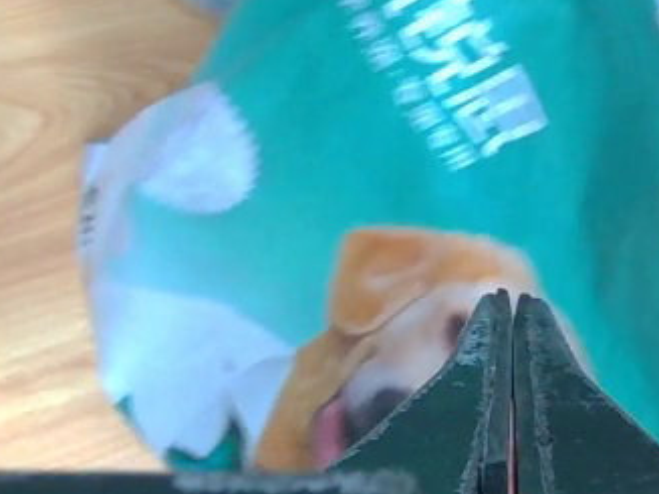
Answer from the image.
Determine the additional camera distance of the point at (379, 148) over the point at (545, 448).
146 mm
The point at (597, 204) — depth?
193 mm
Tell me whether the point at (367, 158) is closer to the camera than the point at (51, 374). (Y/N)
Y
